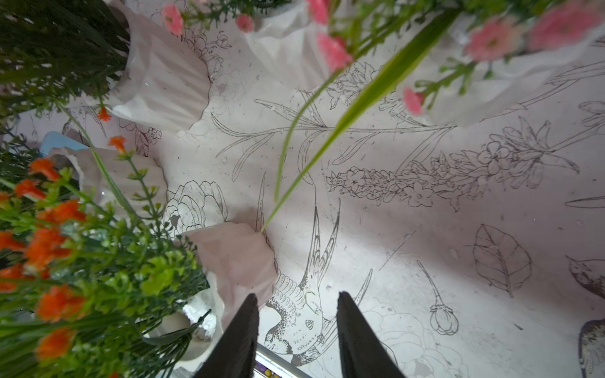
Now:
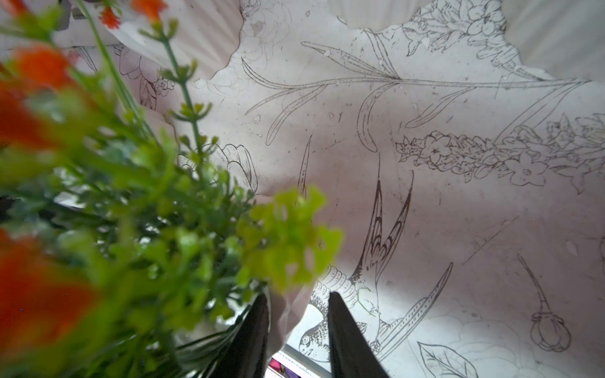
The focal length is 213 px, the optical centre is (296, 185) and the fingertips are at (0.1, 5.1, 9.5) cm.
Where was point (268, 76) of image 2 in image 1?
[231, 126]
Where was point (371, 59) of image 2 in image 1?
[305, 112]
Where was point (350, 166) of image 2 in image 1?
[294, 196]
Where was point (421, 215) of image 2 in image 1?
[347, 232]
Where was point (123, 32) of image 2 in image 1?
[116, 111]
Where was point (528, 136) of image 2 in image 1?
[418, 169]
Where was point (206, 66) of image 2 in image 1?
[183, 122]
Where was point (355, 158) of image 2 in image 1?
[297, 189]
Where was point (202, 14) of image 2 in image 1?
[174, 90]
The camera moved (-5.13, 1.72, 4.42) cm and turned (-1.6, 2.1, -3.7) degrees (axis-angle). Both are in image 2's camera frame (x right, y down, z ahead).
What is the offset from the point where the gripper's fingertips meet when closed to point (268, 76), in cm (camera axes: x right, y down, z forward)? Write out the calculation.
Same point in image 1: (231, 126)
Lens distortion: small
Corrected for the turn = (231, 126) rotated by (1.6, -2.1, 3.7) degrees = (226, 114)
Shift in x = 226 - 268 = -42 px
Pixels from centre = 226 - 296 = -70 px
Depth = (focal length * move right - pixels from centre * move ahead) / shift = (213 * (-5.13) - (-70) * 4.42) / (-42) = (-1092.69 - (-309.4)) / (-42) = -783.29 / (-42) = 18.6 cm
Right of the camera ~ -2.5 cm
Down from the camera ~ -8.9 cm
Offset = (right, down, depth) - fingertips = (-2.5, -8.9, 18.6) - (0.1, 5.1, 9.5) = (-2.6, -14.0, 9.1) cm
Between the fingers? no
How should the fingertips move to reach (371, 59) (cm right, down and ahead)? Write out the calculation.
Same point in image 1: (305, 112)
Lens distortion: small
Corrected for the turn = (305, 112) rotated by (1.6, -2.1, 3.7) degrees = (302, 106)
Shift in x = 302 - 371 = -69 px
Pixels from centre = 302 - 296 = 6 px
Depth = (focal length * move right - pixels from centre * move ahead) / shift = (213 * (-5.13) - 6 * 4.42) / (-69) = (-1092.69 - 26.52) / (-69) = -1119.21 / (-69) = 16.2 cm
Right of the camera ~ 5.7 cm
Down from the camera ~ -9.0 cm
Offset = (right, down, depth) - fingertips = (5.7, -9.0, 16.2) - (0.1, 5.1, 9.5) = (5.6, -14.1, 6.7) cm
Between the fingers? no
